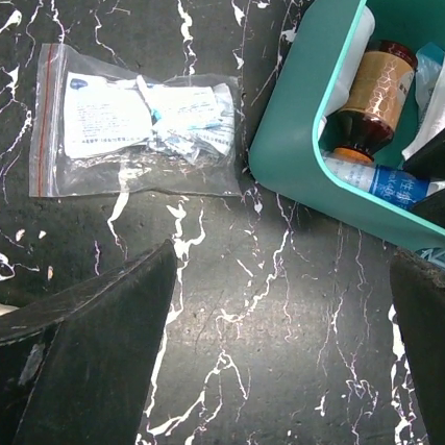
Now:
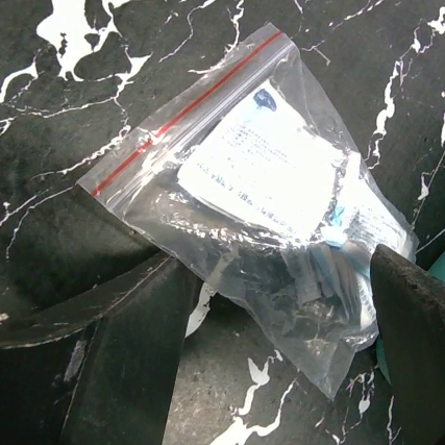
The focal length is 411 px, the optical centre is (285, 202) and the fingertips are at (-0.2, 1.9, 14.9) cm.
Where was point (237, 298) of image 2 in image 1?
[142, 187]
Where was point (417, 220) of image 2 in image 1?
[243, 83]
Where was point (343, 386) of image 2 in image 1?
[237, 200]
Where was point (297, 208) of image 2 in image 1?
[133, 124]
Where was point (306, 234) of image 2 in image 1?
[149, 133]
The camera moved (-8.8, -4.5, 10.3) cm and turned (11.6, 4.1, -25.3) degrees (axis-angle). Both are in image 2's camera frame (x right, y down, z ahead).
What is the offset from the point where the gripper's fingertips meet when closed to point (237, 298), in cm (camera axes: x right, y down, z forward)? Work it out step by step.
Same point in image 1: (142, 187)
Lens distortion: small
Corrected for the turn = (142, 187) rotated by (-11.6, -4.1, 25.3) degrees = (112, 201)
Parallax in x = 112 - 237 = -125 px
Pixels from centre = 112 - 285 = -173 px
Depth = (focal length * move right - pixels from centre * move ahead) / parallax = (411 * (-8.8) - (-173) * 10.3) / (-125) = (-3616.8 - (-1781.9)) / (-125) = -1834.9 / (-125) = 14.7 cm
Right of the camera = (x - centre x) * depth / focal length = (237 - 285) * 14.7 / 411 = -1.7 cm
Down from the camera = (y - centre y) * depth / focal length = (298 - 202) * 14.7 / 411 = 3.4 cm
Offset = (right, down, depth) - fingertips = (-1.7, 3.4, 14.7) - (-0.2, 1.9, 14.9) = (-1.5, 1.5, -0.2) cm
Would the fingertips close on that exact spot? yes
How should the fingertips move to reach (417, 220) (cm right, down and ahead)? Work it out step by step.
Same point in image 1: (243, 83)
Lens distortion: small
Corrected for the turn = (243, 83) rotated by (-11.6, -4.1, 25.3) degrees = (252, 154)
Parallax in x = 252 - 417 = -165 px
Pixels from centre = 252 - 285 = -33 px
Depth = (focal length * move right - pixels from centre * move ahead) / parallax = (411 * (-8.8) - (-33) * 10.3) / (-165) = (-3616.8 - (-339.9)) / (-165) = -3276.9 / (-165) = 19.9 cm
Right of the camera = (x - centre x) * depth / focal length = (417 - 285) * 19.9 / 411 = 6.4 cm
Down from the camera = (y - centre y) * depth / focal length = (220 - 202) * 19.9 / 411 = 0.9 cm
Offset = (right, down, depth) - fingertips = (6.4, 0.9, 19.9) - (-0.2, 1.9, 14.9) = (6.6, -1.0, 5.0) cm
Would the fingertips close on that exact spot? no
